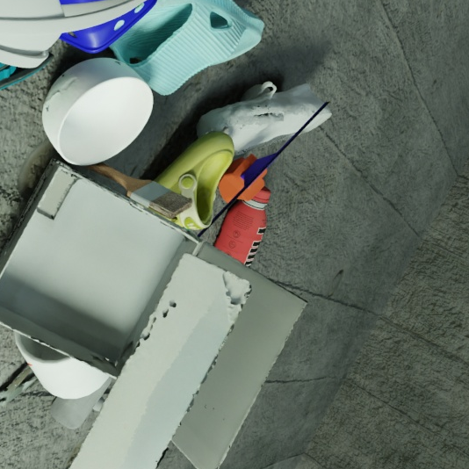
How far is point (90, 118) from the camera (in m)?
0.723
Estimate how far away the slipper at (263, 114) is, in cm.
105.6
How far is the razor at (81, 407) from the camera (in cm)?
107.2
